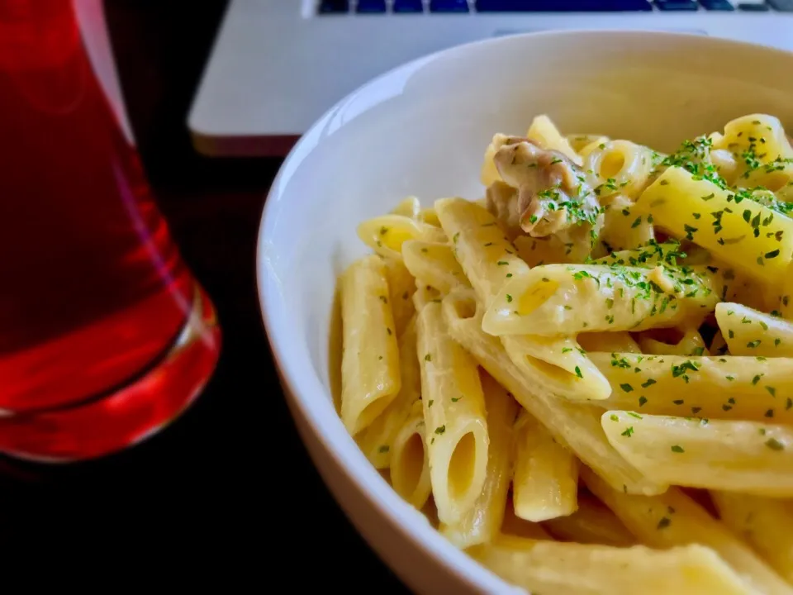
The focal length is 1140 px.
Width-wise, the penne pasta at (601,299) comes in at 13 mm.
Width-wise, the chicken piece at (543,195) comes in at 28 mm.
Width-wise, the pasta noodle at (452,417) comes in at 12 mm.
From the viewpoint of this photo, the pasta noodle at (452,417) is 219 mm away.
Along its longest axis, the penne pasta at (601,299) measures 45 mm.
A string stretched from the penne pasta at (601,299) to the pasta noodle at (452,417) would measure 37 mm.
